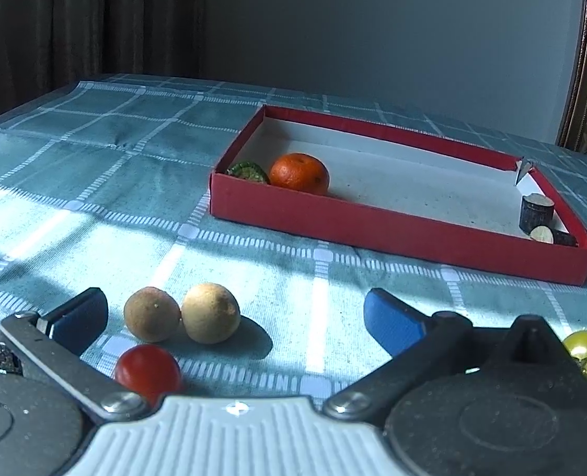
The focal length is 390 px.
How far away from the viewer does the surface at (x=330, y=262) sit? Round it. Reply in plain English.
Roughly 0.25m from the viewpoint.
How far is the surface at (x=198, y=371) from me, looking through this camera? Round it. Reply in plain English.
Roughly 0.16m from the viewpoint.
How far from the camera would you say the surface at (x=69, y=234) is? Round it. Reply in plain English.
Somewhere near 0.22m.
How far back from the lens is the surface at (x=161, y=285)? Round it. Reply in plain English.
That's 0.20m.
